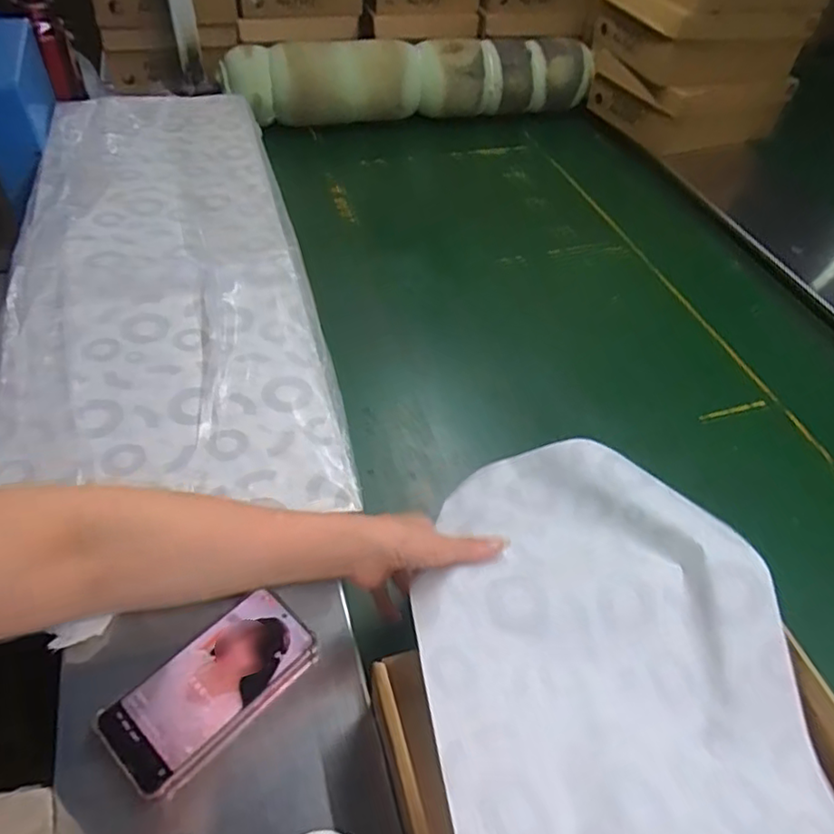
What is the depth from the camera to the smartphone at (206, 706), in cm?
50.1
